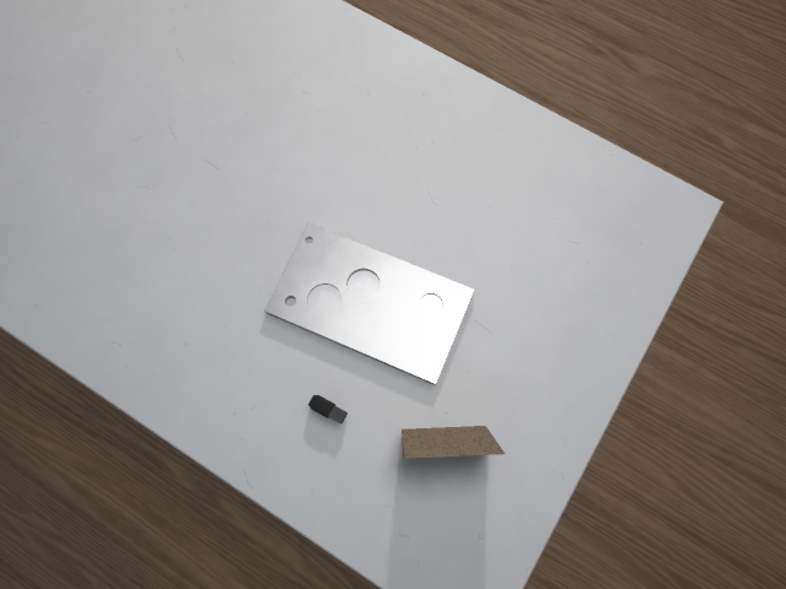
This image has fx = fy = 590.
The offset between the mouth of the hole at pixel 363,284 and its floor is 8 mm.
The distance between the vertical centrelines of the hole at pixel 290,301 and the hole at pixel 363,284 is 84 mm.
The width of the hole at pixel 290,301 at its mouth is 13 mm.
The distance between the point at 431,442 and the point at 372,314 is 157 mm.
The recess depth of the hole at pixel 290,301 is 10 mm.
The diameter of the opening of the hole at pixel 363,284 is 38 mm.
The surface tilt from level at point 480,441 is 74°.
